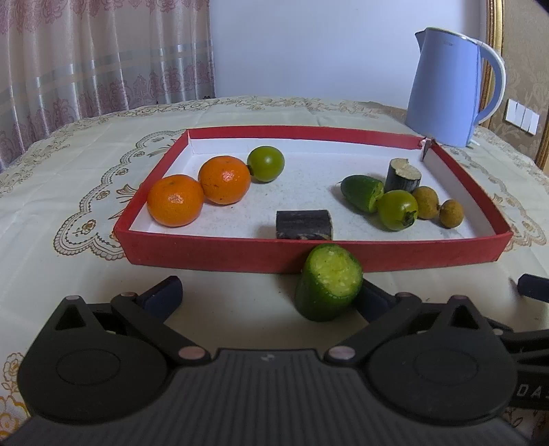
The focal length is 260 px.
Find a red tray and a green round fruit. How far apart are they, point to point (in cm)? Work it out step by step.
Red tray: pixel (213, 253), depth ≈ 15.0 cm
Green round fruit: pixel (266, 164), depth ≈ 23.0 cm
Difference across the image ≈ 7.7 cm
Depth difference = 23.0 - 15.0 = 8.0 cm
Straight-line distance = √(difference across the image² + depth difference²) = √(7.7² + 8.0²) = 11.1 cm
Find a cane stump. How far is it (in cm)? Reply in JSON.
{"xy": [403, 175], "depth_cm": 21.1}
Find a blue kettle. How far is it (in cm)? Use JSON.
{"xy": [446, 86], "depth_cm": 34.1}
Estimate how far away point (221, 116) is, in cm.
43.1
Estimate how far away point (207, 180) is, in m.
0.199
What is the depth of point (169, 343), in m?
0.063
